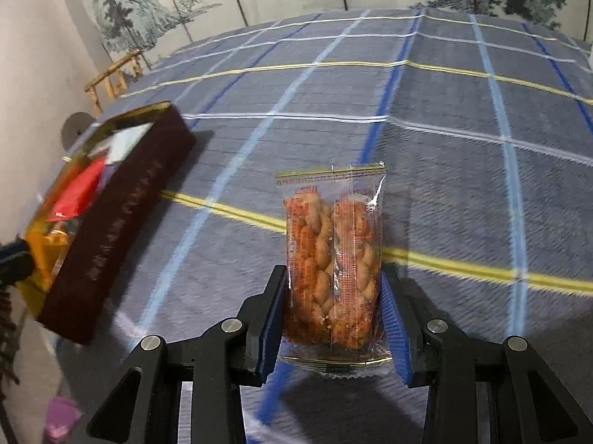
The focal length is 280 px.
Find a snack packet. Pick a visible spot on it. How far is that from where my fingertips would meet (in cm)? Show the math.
Where the fingertips would meet: at (335, 277), depth ~ 12.9 cm
Snack packet: at (332, 319), depth ~ 10.6 cm
Forward = object depth - fingertip depth = 10.6 - 12.9 = -2.3 cm
Right of the fingertips ~ -0.1 cm
Down from the fingertips ~ 1.2 cm
Straight-line distance = sqrt(forward**2 + right**2 + down**2) = sqrt((-2.3)**2 + (-0.1)**2 + 1.2**2) = 2.6 cm
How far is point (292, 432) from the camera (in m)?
0.092
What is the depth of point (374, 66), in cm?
27.9
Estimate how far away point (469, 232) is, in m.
0.139
